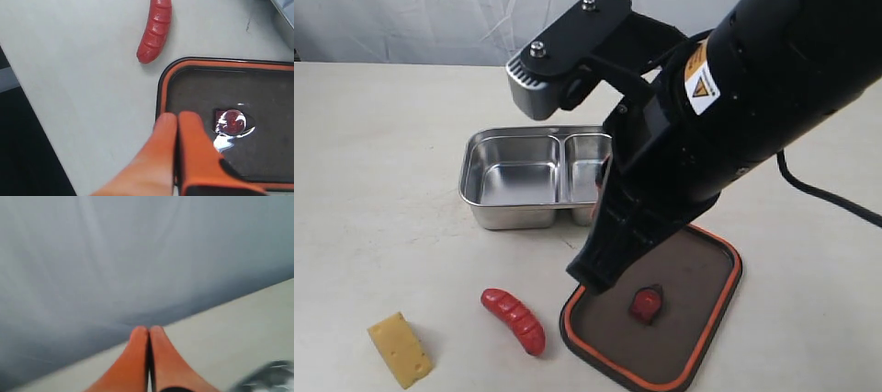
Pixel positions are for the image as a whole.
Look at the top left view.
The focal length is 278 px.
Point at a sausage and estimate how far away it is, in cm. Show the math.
Pixel: (154, 26)
Opposite edges: (146, 24), (169, 30)
Apparent size = √((169 - 146)² + (30 - 24)²) = 24 px
Physical size ≈ 2.9 cm
Distance = focal length × physical size / apparent size = 278 × 2.9 / 24 = 33.6 cm
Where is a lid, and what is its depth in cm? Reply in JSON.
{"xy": [284, 99], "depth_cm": 35.6}
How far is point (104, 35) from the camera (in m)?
0.352
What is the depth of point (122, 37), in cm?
35.3
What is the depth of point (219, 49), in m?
0.358
